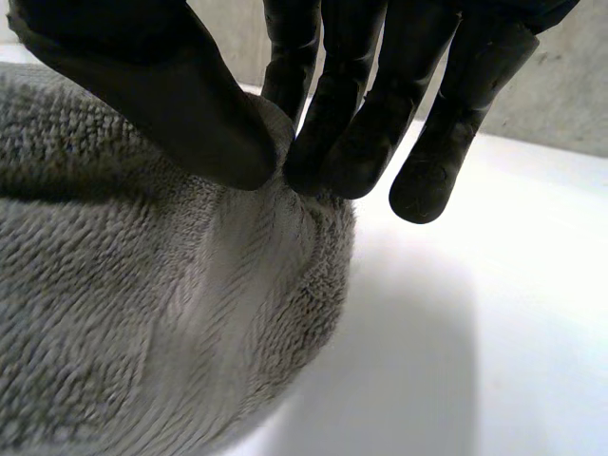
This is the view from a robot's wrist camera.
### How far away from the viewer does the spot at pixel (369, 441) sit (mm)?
133

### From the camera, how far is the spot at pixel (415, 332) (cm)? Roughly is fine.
18

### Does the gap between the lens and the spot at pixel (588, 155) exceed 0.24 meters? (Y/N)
Y

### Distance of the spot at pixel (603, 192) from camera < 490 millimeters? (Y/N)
Y

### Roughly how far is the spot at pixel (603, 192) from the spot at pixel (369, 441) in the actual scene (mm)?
389

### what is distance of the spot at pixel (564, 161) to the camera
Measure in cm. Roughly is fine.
46

